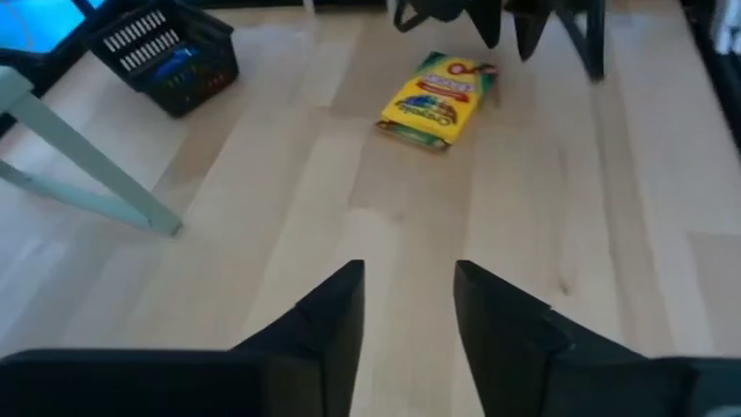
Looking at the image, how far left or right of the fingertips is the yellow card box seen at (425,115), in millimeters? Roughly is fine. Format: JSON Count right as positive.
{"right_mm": 34}

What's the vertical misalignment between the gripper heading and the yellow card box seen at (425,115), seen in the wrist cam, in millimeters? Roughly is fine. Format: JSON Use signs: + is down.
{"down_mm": -23}

